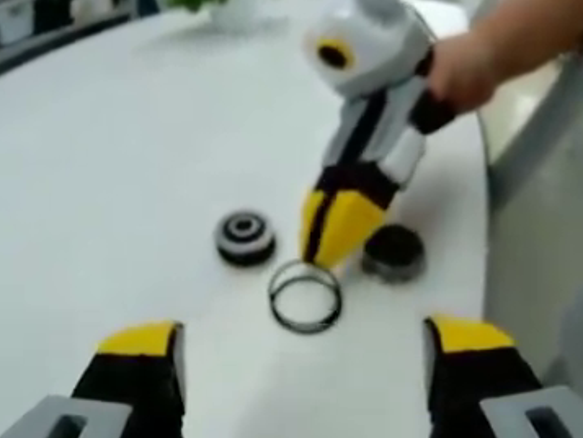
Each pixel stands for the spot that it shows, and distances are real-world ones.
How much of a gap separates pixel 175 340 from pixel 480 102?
0.263m

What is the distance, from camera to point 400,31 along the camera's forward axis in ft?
0.614

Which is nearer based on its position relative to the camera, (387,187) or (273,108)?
(387,187)

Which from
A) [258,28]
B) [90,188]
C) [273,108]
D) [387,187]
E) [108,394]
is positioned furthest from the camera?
[258,28]

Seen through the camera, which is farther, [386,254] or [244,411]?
[386,254]

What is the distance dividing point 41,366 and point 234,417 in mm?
130

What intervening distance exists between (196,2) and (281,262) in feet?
2.480

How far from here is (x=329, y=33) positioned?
0.197 m

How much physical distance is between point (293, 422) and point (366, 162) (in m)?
0.154

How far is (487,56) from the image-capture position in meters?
0.215

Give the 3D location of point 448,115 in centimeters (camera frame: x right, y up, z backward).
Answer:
(11.6, 7.3, -22.9)

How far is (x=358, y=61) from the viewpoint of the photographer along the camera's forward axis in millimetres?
203

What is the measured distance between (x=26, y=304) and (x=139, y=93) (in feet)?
1.268

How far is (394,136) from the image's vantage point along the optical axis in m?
0.194

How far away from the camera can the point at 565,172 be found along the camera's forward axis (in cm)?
22.4

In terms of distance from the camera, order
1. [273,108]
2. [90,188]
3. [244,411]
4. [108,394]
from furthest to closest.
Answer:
[273,108] > [90,188] > [244,411] > [108,394]

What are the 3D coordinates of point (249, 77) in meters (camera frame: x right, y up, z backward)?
(-0.068, 0.221, -0.514)

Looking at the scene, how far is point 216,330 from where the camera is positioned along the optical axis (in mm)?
201

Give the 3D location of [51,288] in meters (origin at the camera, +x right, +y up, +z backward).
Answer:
(-0.180, -0.060, -0.215)

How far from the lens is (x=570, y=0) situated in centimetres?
16.4

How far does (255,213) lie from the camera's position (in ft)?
0.818

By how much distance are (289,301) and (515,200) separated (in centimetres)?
23.1

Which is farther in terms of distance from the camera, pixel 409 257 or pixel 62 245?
pixel 62 245
